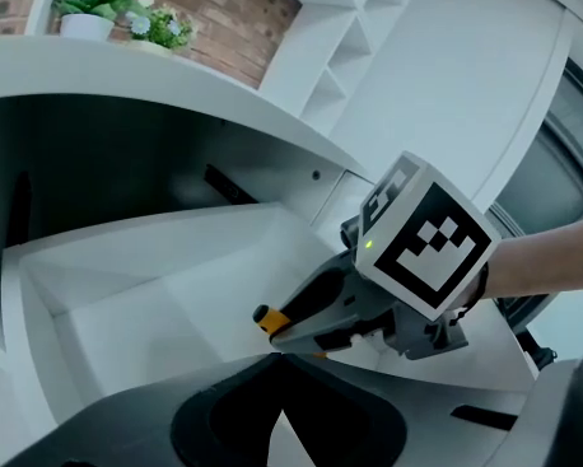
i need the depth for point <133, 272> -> 14.9 cm.
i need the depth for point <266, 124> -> 9.5 cm.
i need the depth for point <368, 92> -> 81.1 cm.
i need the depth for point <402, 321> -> 10.6 cm.
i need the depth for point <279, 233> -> 33.0 cm.
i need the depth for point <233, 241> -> 26.9 cm.
